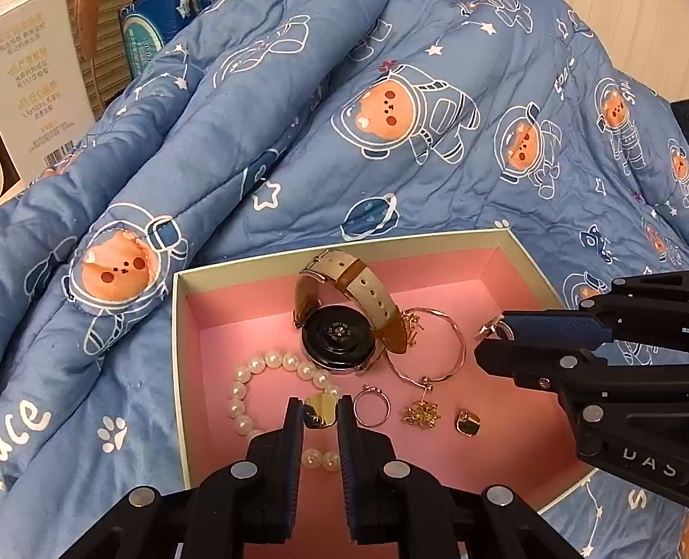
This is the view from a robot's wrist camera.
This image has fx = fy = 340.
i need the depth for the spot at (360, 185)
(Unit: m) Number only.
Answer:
0.231
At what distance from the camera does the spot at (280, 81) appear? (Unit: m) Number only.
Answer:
0.182
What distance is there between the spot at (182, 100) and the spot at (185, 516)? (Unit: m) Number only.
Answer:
0.269
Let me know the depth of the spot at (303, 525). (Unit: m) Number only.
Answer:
0.117
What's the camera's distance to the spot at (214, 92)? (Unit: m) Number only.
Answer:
0.178
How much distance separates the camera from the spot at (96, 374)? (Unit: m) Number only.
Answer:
0.135
